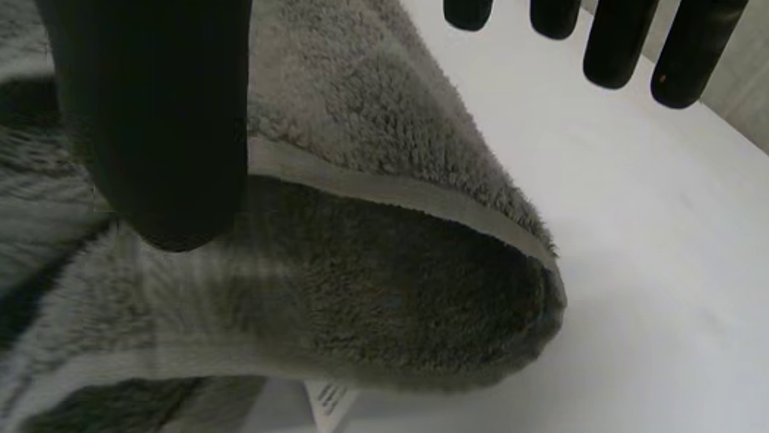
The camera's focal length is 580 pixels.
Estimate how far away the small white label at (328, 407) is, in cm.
15.6
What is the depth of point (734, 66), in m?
0.60
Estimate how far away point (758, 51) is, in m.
0.58
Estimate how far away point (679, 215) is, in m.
0.35
